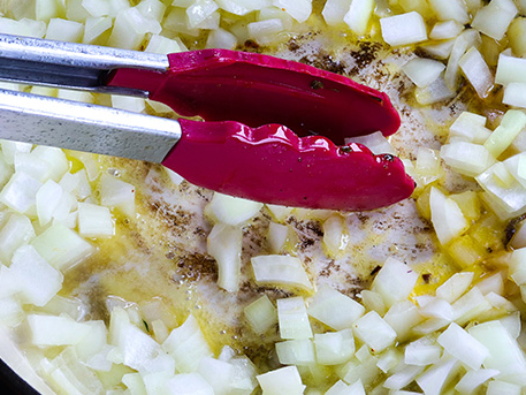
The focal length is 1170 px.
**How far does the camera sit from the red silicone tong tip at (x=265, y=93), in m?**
Looks like 0.333 m.

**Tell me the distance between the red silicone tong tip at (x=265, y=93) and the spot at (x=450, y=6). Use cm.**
The distance is about 8.2 cm.

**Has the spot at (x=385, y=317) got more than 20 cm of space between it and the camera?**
Yes

